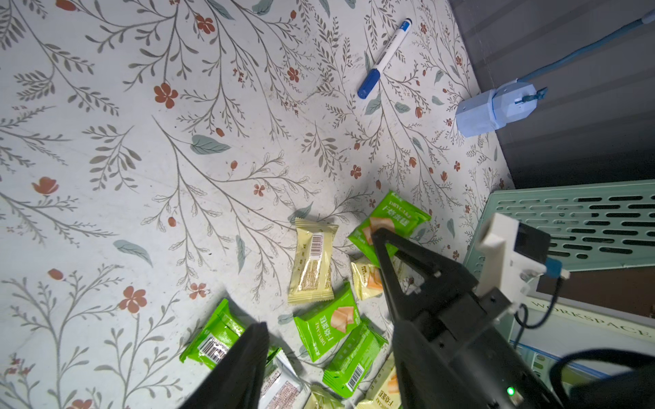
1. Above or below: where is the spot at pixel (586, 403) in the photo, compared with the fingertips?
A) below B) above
A
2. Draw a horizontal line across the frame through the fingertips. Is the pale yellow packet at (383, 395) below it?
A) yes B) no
A
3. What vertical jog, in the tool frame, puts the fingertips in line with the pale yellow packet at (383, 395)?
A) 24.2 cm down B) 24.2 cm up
A
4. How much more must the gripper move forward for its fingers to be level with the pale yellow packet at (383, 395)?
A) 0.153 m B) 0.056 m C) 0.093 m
C
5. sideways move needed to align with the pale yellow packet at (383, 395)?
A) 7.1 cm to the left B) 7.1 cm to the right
B
